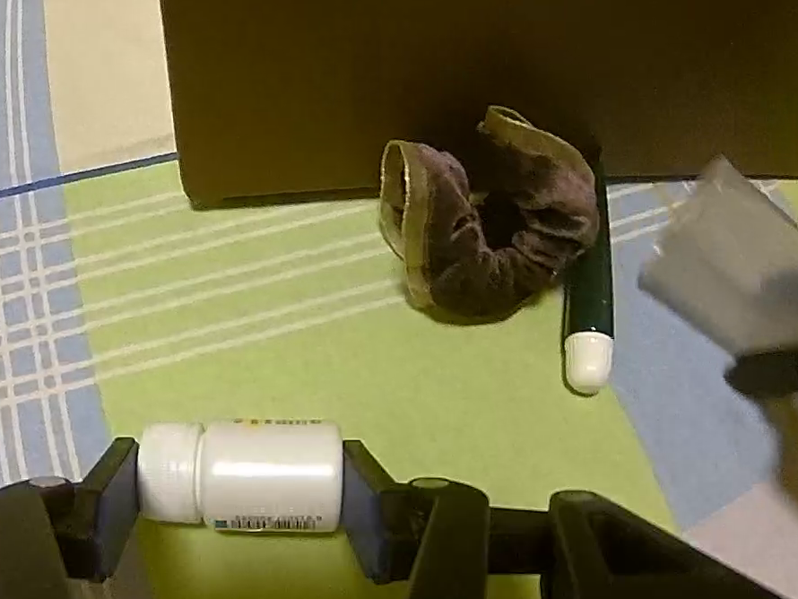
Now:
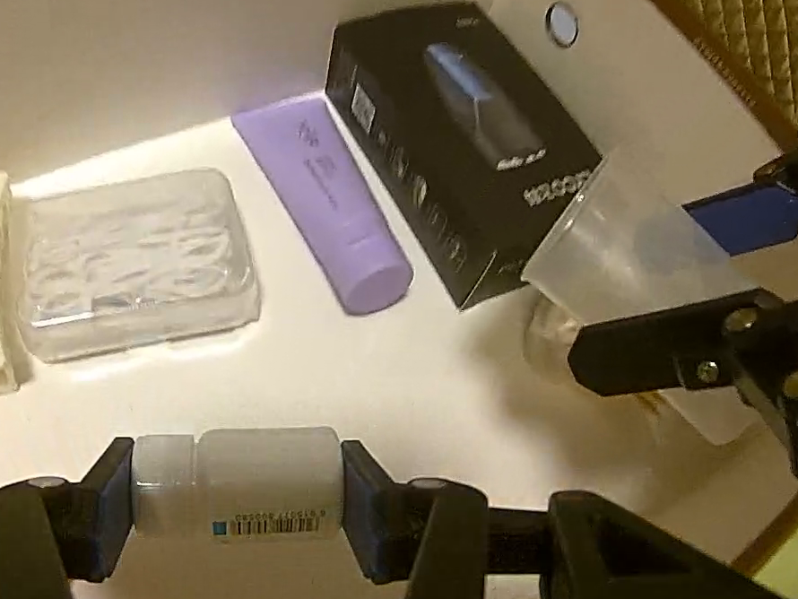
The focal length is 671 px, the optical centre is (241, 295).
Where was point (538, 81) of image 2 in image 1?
out of view
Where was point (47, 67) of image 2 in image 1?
out of view
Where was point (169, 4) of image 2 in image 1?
out of view
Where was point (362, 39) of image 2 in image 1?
out of view
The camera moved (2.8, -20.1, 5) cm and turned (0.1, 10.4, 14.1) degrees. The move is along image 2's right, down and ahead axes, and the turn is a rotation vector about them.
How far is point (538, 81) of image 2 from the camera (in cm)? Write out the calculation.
In image 1: out of view, so can't triangulate
Estimated depth ≈ 26.5 cm
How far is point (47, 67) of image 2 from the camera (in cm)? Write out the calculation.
In image 1: out of view, so can't triangulate
Estimated depth ≈ 23.4 cm
